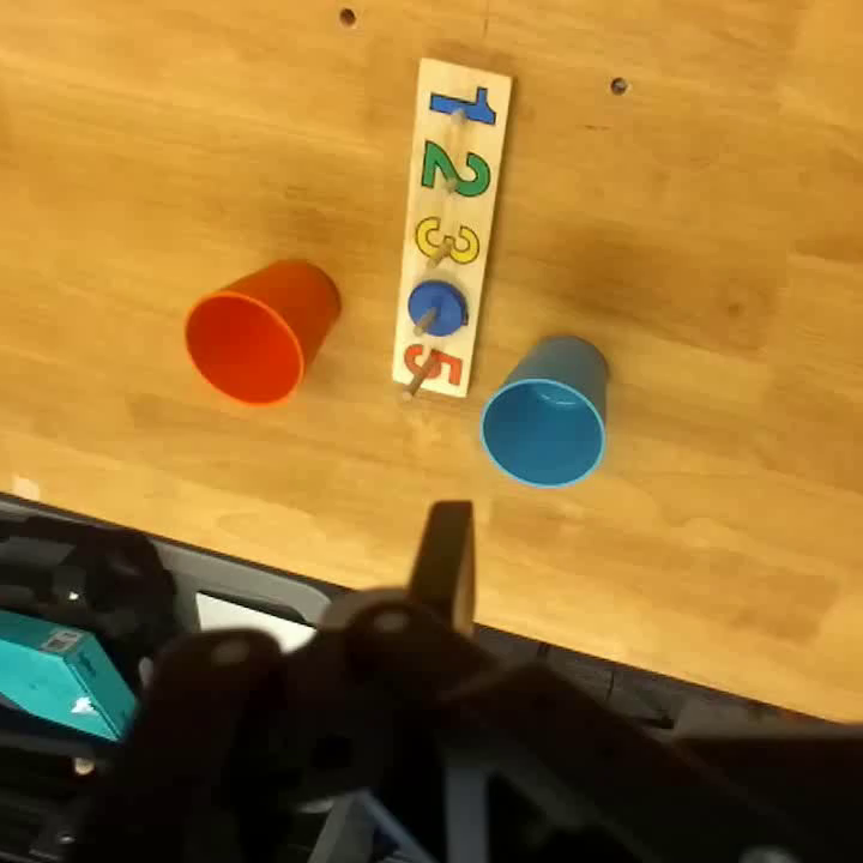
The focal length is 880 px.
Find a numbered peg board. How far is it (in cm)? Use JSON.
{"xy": [463, 94], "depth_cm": 50.4}
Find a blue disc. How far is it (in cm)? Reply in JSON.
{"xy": [436, 295], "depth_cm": 56.2}
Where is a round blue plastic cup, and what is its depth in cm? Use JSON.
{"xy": [542, 415], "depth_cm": 60.2}
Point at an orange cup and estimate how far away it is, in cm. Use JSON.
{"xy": [234, 331], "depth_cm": 57.1}
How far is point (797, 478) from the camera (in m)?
0.61
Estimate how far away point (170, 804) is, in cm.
8.2
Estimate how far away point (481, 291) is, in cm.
56.9
